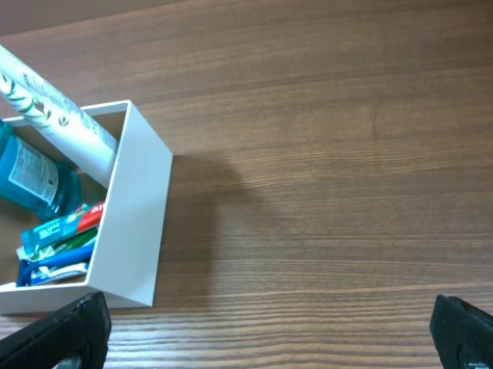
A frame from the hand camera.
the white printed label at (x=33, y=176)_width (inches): 2.0
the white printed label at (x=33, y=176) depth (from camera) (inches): 13.7
